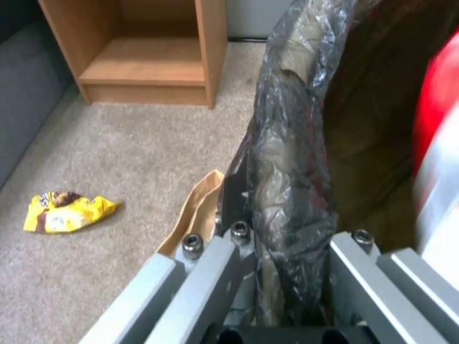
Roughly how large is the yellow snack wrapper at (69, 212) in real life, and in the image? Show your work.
True size ≈ 17.0 cm
Edge pixels: (27, 212), (113, 212)
Size in pixels = 113 - 27 = 86 px
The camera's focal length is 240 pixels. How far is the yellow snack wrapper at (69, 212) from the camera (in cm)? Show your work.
Distance from the camera = focal length · true size / size in pixels = 240 · 17.0 / 86 = 47.4 cm
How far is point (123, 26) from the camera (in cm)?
81.8
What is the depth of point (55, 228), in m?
0.461
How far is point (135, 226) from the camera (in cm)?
47.2
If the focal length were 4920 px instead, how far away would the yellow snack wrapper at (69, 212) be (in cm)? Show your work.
Distance from the camera = focal length · true size / size in pixels = 4920 · 17.0 / 86 = 972.6 cm
